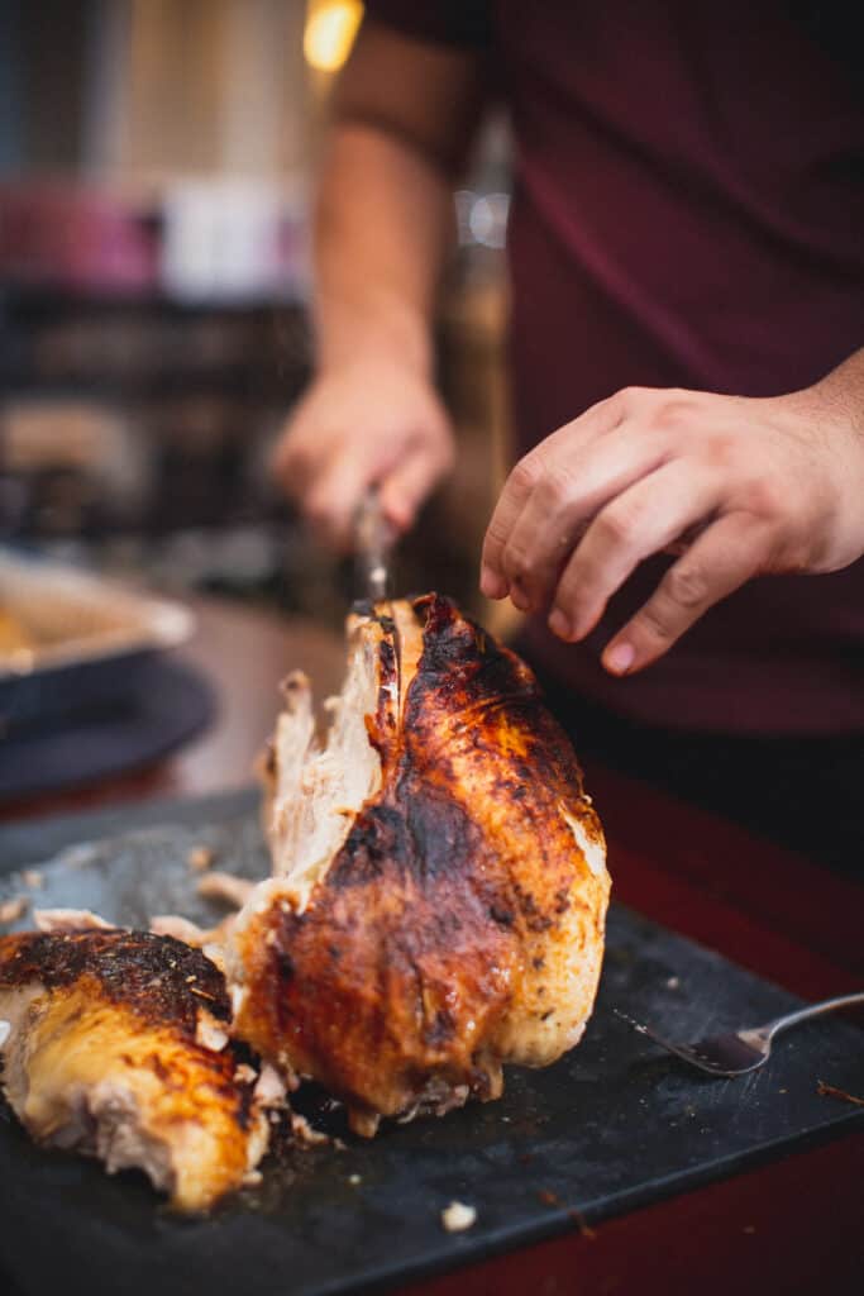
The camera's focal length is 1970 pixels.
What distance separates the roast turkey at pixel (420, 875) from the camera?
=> 70 centimetres
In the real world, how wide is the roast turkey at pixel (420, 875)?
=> 12 centimetres
